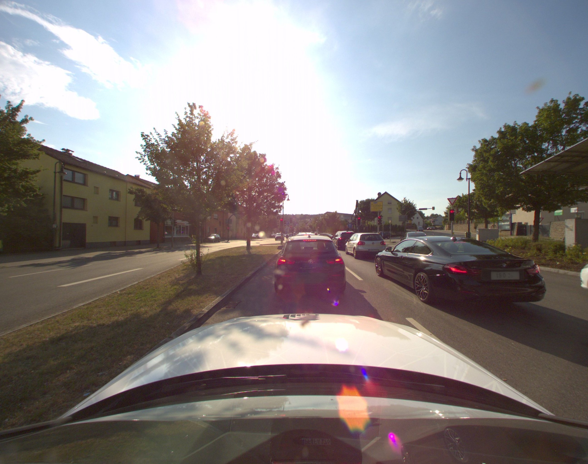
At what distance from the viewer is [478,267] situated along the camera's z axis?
3848 mm

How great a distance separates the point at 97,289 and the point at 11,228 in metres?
17.6

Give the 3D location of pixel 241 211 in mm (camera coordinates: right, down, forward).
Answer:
(-4061, -1334, 15758)

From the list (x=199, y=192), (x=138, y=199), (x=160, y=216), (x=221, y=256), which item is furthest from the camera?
(x=160, y=216)

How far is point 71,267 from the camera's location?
405 inches

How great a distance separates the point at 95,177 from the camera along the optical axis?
20.6 metres

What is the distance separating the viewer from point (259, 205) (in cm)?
1563

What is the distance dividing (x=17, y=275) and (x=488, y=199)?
24152mm

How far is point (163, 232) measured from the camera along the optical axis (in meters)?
31.3

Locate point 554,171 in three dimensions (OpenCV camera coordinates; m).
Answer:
(11.87, -2.73, 10.19)

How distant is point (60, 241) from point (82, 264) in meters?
9.64

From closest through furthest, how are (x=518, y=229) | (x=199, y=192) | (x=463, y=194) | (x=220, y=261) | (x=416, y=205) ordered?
(x=199, y=192)
(x=220, y=261)
(x=463, y=194)
(x=518, y=229)
(x=416, y=205)

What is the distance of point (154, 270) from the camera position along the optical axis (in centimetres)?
895

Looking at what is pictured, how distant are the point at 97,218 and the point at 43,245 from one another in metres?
4.39

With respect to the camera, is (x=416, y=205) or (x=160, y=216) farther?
(x=416, y=205)

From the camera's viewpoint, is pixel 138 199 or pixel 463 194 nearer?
pixel 138 199

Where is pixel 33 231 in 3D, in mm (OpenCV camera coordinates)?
(-19584, 43, 16252)

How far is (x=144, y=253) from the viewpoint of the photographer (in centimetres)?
1802

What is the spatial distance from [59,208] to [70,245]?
333cm

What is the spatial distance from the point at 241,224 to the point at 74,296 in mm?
62013

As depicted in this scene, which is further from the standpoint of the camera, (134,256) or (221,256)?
(134,256)

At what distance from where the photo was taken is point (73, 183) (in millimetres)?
18394

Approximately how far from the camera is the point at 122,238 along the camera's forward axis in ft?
78.4
